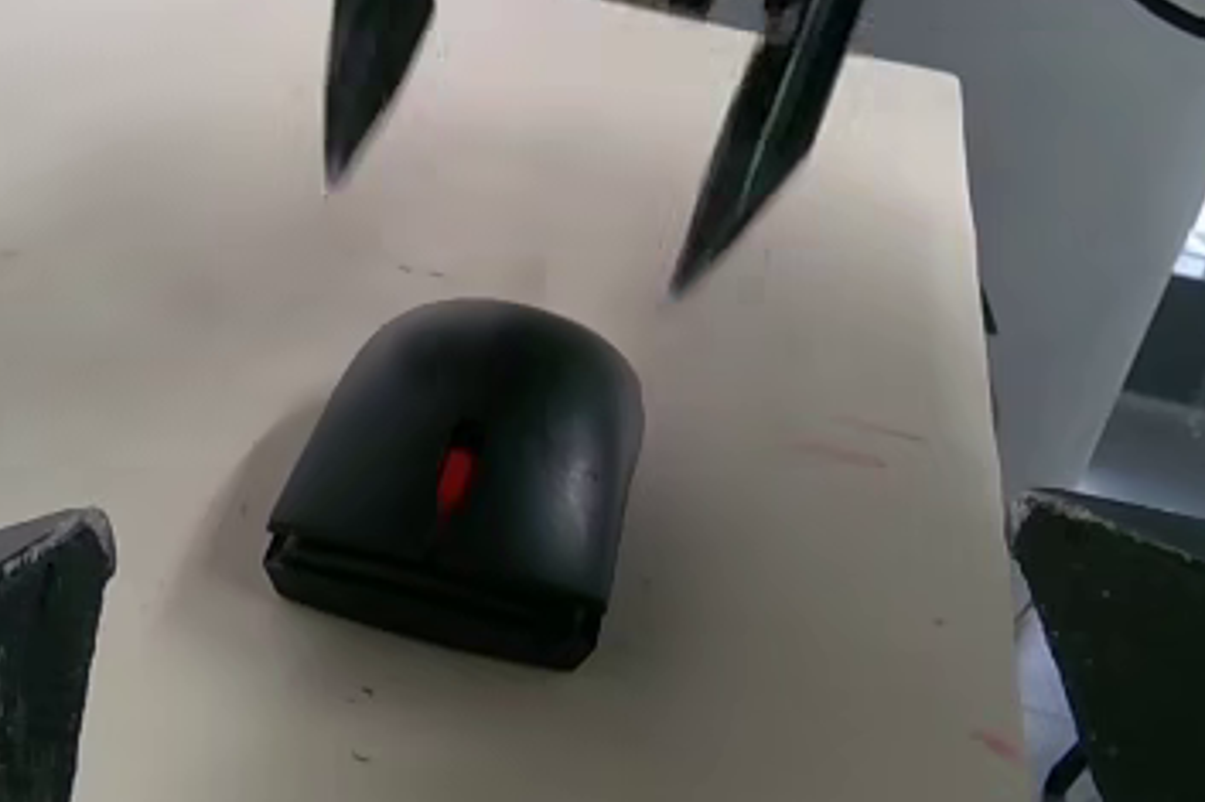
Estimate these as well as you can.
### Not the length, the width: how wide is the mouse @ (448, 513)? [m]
0.059

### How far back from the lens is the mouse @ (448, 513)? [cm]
23.1

